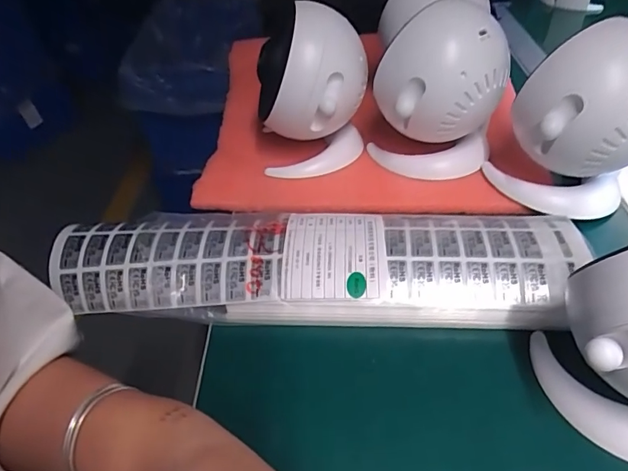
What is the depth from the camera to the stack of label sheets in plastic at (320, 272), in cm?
35.7
